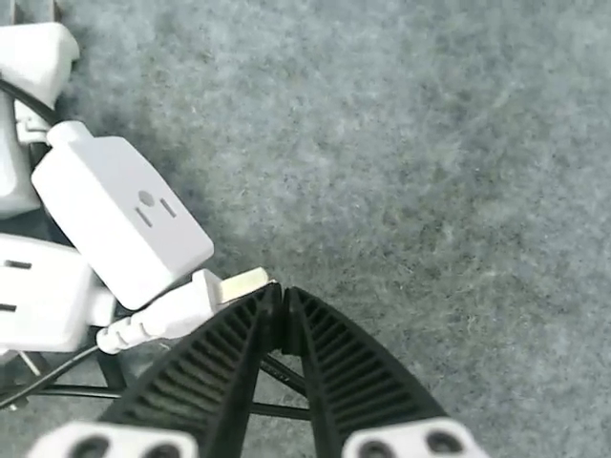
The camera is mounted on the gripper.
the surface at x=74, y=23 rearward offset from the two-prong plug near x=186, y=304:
3 centimetres
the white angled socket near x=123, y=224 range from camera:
12 centimetres
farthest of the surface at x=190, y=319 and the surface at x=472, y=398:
the surface at x=472, y=398
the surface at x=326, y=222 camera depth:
15 centimetres
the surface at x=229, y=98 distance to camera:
15 centimetres
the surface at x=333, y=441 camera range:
8 centimetres
